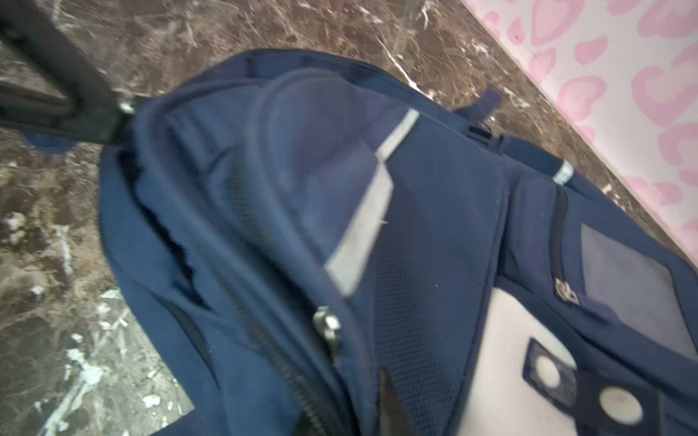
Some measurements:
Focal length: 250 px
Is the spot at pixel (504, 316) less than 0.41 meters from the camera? Yes.
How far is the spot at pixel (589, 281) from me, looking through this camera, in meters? 0.192
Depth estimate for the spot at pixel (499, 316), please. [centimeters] 16.3
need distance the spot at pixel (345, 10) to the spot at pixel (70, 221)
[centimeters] 42.2
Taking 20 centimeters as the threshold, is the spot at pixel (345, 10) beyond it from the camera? Yes.
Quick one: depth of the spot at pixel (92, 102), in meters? 0.093
